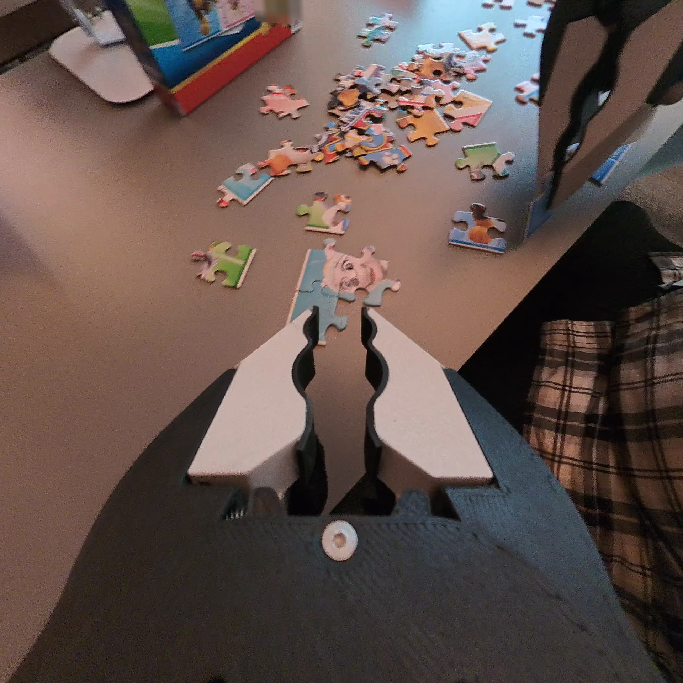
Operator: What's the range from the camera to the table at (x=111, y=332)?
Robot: approximately 21.7 centimetres
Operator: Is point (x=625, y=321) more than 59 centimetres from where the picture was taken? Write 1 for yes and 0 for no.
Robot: 0
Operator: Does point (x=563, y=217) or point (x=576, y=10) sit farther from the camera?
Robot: point (x=563, y=217)
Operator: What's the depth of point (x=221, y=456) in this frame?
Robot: approximately 6.7 centimetres
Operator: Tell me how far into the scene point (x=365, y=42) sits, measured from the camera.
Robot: approximately 31.3 centimetres
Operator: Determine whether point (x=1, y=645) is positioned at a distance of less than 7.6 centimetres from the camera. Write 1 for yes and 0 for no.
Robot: 0
